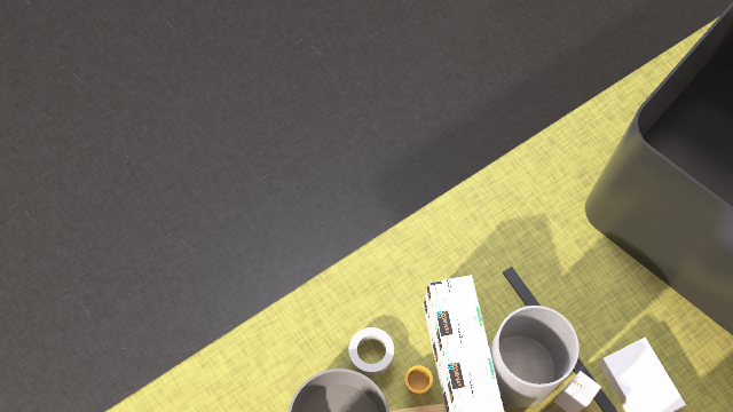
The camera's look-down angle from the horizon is 69 degrees.
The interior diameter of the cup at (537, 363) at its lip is 7.8 centimeters.
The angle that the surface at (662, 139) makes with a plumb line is 90 degrees.
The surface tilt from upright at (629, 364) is 90 degrees.
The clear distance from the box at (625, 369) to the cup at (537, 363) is 4.7 centimeters.
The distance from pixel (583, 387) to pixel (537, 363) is 9.4 centimeters.
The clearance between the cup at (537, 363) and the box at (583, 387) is 0.8 centimeters.
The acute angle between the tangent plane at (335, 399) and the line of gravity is 90 degrees.
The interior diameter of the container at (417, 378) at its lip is 2.4 centimeters.
